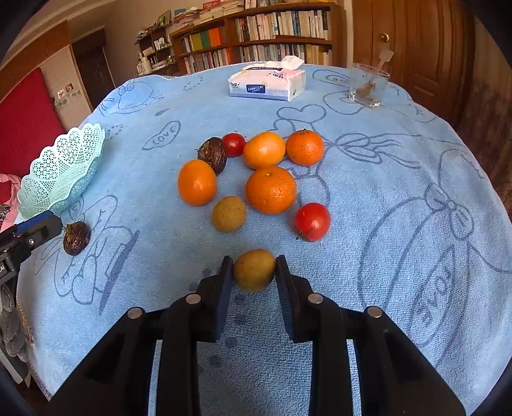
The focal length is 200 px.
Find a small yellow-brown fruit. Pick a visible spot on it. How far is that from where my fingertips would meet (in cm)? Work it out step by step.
Where the fingertips would meet: at (255, 265), depth ≈ 12.9 cm
Small yellow-brown fruit: at (254, 270), depth ≈ 10.9 cm
Ahead = object depth - fingertip depth = 10.9 - 12.9 = -2.0 cm
Right of the fingertips ≈ -0.1 cm
Down from the fingertips ≈ -0.2 cm
Total distance = sqrt(ahead^2 + right^2 + down^2) = sqrt((-2.0)^2 + (-0.1)^2 + (-0.2)^2) = 2.0 cm
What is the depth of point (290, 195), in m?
0.145
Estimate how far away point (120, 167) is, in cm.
24.1
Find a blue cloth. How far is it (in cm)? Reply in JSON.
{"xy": [384, 191], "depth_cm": 15.7}
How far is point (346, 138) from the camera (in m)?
0.216
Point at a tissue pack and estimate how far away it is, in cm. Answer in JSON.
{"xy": [267, 85], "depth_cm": 28.4}
